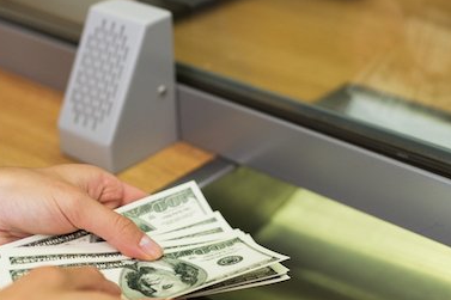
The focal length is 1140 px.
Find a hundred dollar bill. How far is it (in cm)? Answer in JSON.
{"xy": [171, 267], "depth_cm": 61.3}
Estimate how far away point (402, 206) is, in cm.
67.9
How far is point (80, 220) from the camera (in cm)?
61.7
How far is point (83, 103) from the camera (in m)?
0.735
